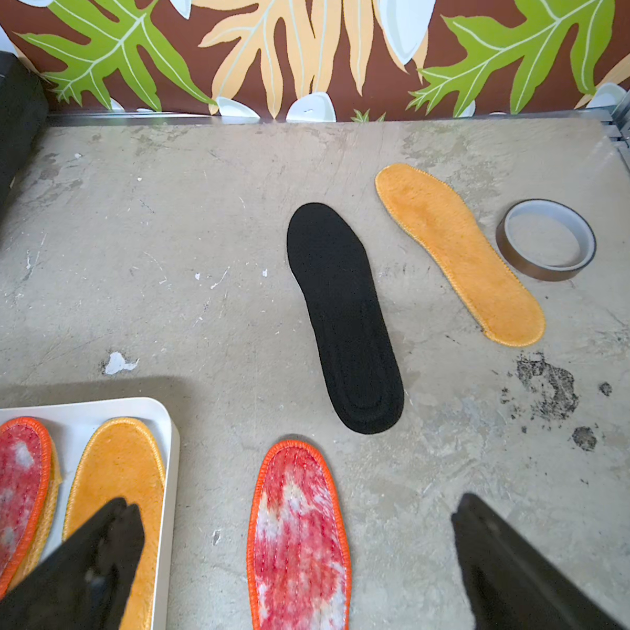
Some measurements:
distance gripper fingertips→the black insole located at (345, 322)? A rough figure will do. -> roughly 0.25 meters
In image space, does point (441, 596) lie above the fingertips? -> no
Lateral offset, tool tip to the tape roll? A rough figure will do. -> 0.26 meters right
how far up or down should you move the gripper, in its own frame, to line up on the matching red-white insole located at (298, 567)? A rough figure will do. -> 0.17 meters down
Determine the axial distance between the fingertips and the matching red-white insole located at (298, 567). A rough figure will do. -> roughly 0.09 meters
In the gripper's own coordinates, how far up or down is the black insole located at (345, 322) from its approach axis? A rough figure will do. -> 0.07 meters down
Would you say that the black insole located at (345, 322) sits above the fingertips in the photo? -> yes
